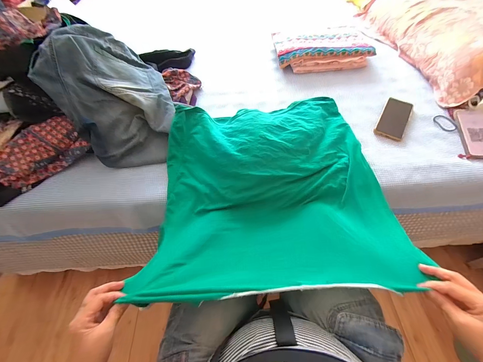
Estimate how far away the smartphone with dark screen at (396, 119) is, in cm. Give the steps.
Endpoints: (400, 100), (386, 137)
Real size ≈ 12.1 cm
Size in the image = √((400 − 386)² + (137 − 100)²) = 40 px
Focal length ≈ 210 px
Distance = focal length × real size / size in the image = 210 × 12.1 / 40 = 63.5 cm
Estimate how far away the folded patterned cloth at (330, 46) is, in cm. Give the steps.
Endpoints: (276, 56), (373, 46)
Real size ≈ 39.0 cm
Size in the image = √((373 − 276)² + (56 − 46)²) = 98 px
Distance = focal length × real size / size in the image = 210 × 39.0 / 98 = 83.6 cm
